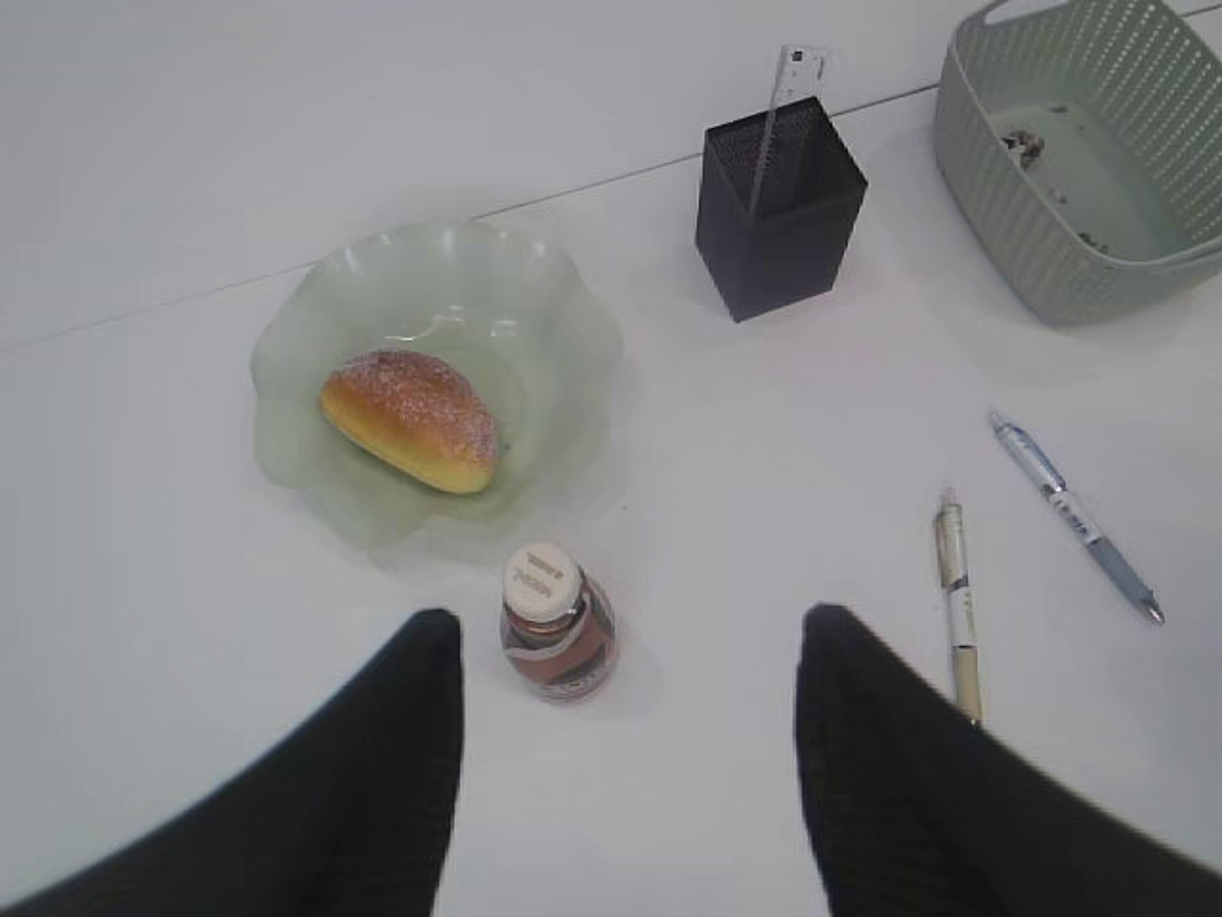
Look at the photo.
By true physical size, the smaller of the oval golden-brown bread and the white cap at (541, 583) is the white cap.
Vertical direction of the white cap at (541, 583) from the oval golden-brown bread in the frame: down
